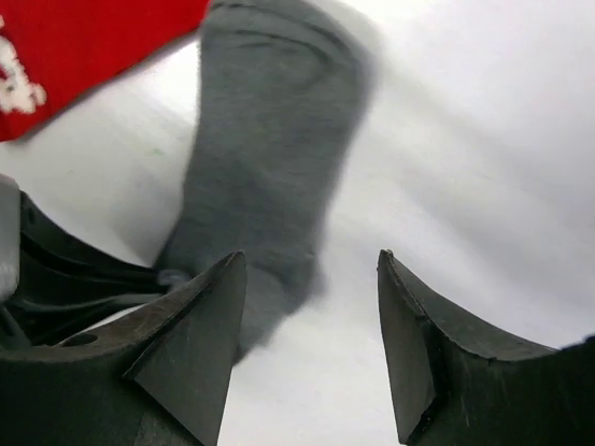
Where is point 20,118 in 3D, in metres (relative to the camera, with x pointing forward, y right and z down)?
(0.290, -0.185, -0.070)

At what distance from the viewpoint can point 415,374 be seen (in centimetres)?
8.4

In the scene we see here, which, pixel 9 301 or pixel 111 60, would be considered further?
pixel 111 60

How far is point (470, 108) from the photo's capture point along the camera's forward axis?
19.3 cm

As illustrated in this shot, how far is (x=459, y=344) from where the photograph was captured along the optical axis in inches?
2.79

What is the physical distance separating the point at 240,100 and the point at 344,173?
0.070 m

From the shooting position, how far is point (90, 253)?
0.235m

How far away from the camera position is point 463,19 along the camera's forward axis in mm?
181

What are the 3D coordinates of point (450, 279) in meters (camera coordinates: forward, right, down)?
(0.226, 0.083, 0.031)

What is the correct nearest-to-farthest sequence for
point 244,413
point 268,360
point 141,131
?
1. point 141,131
2. point 268,360
3. point 244,413

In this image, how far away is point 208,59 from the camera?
232 millimetres

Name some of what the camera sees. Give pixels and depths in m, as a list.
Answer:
- grey sock (273,116): 0.227 m

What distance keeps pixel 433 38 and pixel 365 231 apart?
0.342 ft

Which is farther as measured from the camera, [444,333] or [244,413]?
[244,413]

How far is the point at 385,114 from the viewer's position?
209mm

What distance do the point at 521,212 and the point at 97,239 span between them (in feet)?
0.919

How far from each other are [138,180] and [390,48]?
0.180m

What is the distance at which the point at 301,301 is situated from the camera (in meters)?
0.267
